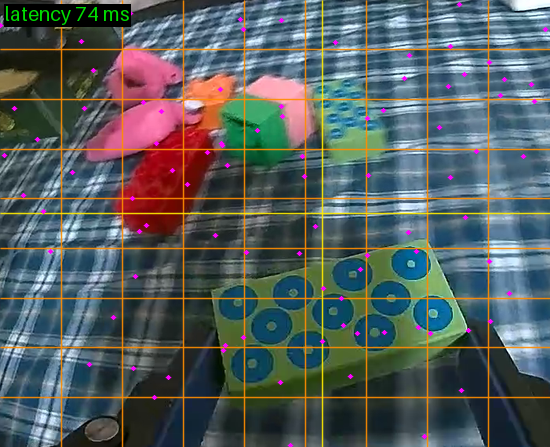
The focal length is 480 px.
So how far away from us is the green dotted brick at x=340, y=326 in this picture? 112 mm
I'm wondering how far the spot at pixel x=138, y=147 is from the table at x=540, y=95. 232 mm
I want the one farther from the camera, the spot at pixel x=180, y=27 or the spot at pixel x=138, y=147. the spot at pixel x=180, y=27
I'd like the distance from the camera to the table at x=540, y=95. 246 mm
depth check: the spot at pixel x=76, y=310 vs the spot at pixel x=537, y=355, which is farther the spot at pixel x=76, y=310
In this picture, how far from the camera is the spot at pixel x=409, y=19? 343 mm
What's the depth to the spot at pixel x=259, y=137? 243 mm
